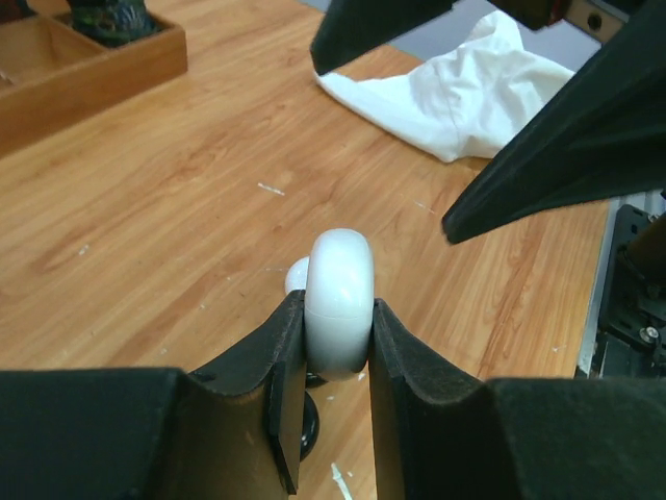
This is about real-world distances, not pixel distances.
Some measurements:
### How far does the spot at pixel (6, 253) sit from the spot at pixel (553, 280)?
43.8 cm

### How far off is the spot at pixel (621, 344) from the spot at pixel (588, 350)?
3.7 cm

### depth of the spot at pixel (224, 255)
31.5 cm

